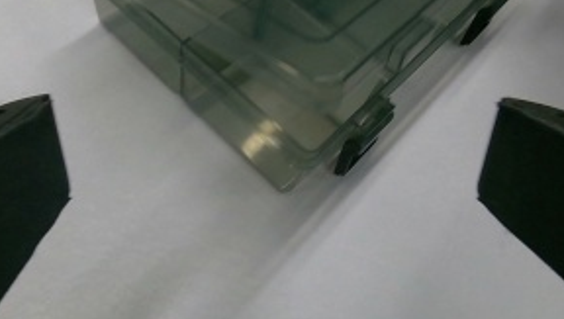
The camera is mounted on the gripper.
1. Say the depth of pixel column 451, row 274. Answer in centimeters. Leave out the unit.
18.1
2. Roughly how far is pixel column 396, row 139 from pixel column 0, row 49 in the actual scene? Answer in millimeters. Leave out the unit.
190
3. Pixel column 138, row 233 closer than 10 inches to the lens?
Yes.
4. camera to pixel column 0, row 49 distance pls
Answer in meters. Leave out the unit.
0.184
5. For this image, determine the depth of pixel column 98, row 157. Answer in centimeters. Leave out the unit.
17.1
